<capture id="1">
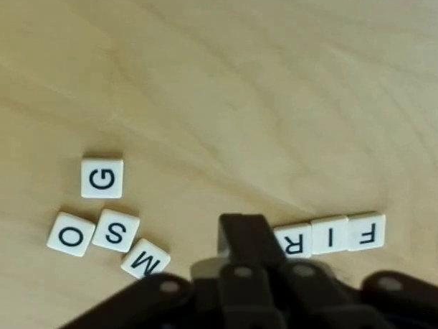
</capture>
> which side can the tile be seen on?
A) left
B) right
A) left
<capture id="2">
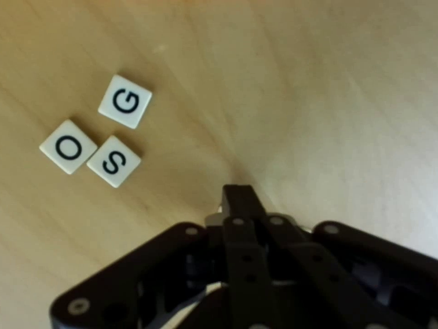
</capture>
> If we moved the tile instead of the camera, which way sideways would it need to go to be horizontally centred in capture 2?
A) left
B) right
B) right
